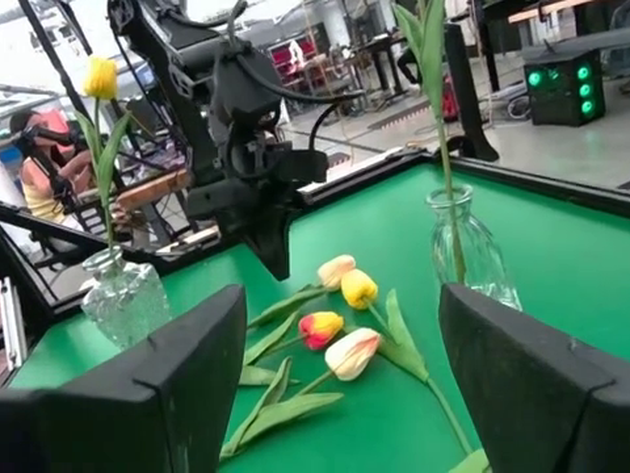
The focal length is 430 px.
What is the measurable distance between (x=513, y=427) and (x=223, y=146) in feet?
1.294

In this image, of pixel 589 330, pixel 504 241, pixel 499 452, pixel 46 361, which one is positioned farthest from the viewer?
pixel 46 361

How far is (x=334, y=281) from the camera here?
46.2cm

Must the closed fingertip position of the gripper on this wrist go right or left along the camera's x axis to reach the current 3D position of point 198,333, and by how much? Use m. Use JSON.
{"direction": "left", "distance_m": 0.028}

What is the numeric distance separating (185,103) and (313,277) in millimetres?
337

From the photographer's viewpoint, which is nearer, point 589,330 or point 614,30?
point 589,330

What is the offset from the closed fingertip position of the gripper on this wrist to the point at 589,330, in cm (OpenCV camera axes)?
(19.2, 5.1, 20.2)

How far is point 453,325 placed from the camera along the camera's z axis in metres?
0.099

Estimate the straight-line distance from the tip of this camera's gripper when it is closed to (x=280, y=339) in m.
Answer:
0.316

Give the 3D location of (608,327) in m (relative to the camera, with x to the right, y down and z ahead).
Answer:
(0.210, 0.065, 0.308)

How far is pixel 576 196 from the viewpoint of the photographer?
18.85 inches

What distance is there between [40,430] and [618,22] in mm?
4059

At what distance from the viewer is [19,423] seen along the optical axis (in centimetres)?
3.3

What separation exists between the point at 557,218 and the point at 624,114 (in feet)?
10.691

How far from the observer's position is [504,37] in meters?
4.136

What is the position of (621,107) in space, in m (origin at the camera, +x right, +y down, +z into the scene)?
(2.246, -0.949, 3.134)

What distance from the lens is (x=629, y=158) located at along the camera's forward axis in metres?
2.400

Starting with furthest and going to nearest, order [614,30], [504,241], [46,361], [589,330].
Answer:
[614,30], [46,361], [504,241], [589,330]

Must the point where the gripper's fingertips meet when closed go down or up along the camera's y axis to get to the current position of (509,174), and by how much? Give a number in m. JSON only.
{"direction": "up", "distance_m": 0.102}

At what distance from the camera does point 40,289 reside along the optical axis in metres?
0.706

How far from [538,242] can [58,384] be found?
58.3 cm

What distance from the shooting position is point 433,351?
34.5 centimetres

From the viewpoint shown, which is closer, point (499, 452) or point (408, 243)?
point (499, 452)

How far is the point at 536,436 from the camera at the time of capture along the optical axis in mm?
71

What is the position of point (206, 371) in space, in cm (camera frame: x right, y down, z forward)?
(-1.9, 2.3, 7.3)

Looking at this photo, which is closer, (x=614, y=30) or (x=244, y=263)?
(x=244, y=263)

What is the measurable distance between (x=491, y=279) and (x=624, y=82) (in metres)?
4.306
